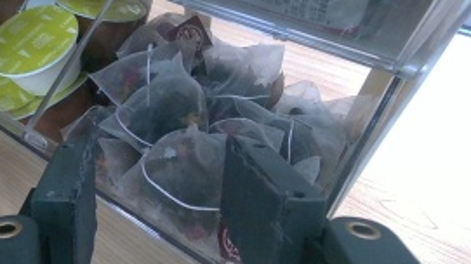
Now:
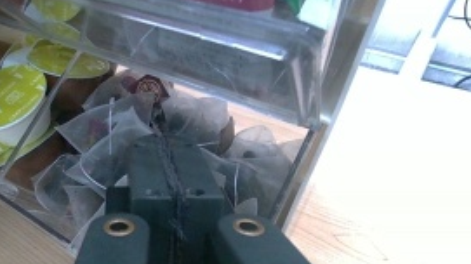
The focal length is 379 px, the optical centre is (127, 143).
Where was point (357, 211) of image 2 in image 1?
[403, 176]
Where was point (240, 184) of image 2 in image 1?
[294, 143]
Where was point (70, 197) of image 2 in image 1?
[105, 151]
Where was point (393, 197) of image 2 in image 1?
[444, 163]
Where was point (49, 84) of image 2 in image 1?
[81, 27]
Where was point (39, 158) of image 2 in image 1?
[67, 109]
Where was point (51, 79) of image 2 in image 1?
[83, 21]
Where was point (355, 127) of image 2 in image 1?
hidden
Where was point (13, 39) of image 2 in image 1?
out of view
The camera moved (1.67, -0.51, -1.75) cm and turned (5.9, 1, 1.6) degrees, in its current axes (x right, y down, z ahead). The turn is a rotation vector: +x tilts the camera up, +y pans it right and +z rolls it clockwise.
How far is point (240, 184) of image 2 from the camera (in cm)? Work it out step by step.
Match in image 1: (294, 143)
Lens distortion: small
Without the rotation = (294, 143) rotated by (-5.9, -1, -1.6) degrees = (287, 177)
Shift in x = 287 − 240 = 47 px
Pixels from centre = 287 − 127 = 160 px
Depth = (focal length × move right − pixels from centre × move ahead) ÷ shift = (379 × 1.67 − 160 × (-1.75)) ÷ 47 = (632.93 − (-280)) ÷ 47 = 912.93 ÷ 47 = 19.4 cm
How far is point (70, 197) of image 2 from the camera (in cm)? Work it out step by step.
Match in image 1: (105, 151)
Lens distortion: small
Without the rotation = (105, 151) rotated by (-5.9, -1, -1.6) degrees = (99, 191)
Shift in x = 99 − 70 = 29 px
Pixels from centre = 99 − 127 = -28 px
Depth = (focal length × move right − pixels from centre × move ahead) ÷ shift = (379 × 1.67 − (-28) × (-1.75)) ÷ 29 = (632.93 − 49) ÷ 29 = 583.93 ÷ 29 = 20.1 cm
